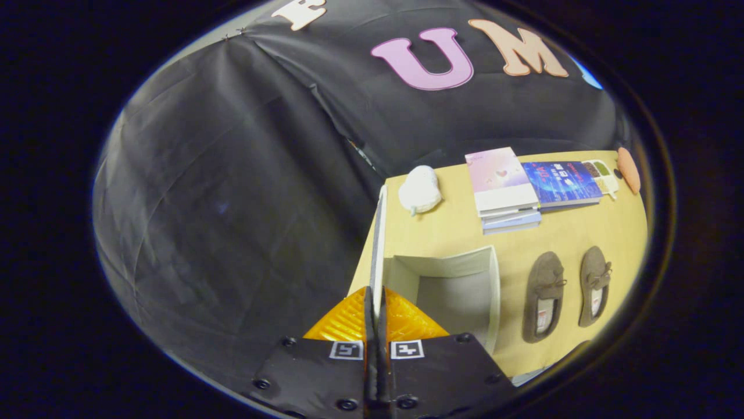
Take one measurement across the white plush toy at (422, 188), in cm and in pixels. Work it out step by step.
Physical size ~ 13.1 cm
Opposite edges: (399, 197), (438, 183)
Size in the image = sqrt((438 - 399)**2 + (197 - 183)**2) = 41 px
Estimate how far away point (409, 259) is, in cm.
34.9
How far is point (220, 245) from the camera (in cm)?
37.2
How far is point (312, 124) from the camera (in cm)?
61.0
